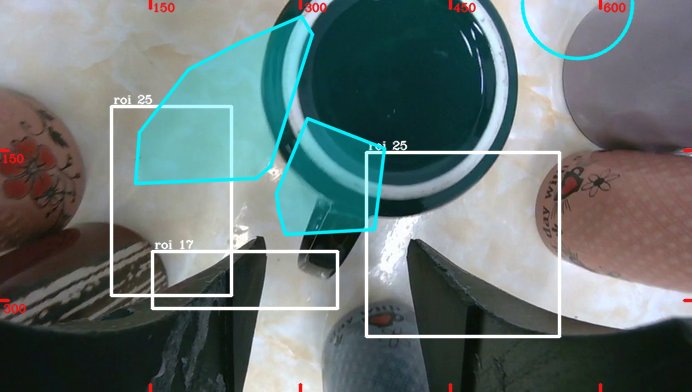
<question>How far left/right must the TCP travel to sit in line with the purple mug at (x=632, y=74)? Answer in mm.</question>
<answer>right 134</answer>
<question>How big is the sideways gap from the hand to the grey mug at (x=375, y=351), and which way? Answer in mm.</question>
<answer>right 17</answer>
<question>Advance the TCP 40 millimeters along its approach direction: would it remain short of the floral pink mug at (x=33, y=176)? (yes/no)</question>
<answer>No.</answer>
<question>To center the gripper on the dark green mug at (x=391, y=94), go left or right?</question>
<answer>right</answer>
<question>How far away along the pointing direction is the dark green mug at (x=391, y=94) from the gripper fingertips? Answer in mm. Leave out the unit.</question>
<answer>9</answer>
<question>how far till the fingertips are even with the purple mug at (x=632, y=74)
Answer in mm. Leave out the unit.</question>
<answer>64</answer>
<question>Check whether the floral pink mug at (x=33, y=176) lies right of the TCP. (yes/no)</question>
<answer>No.</answer>
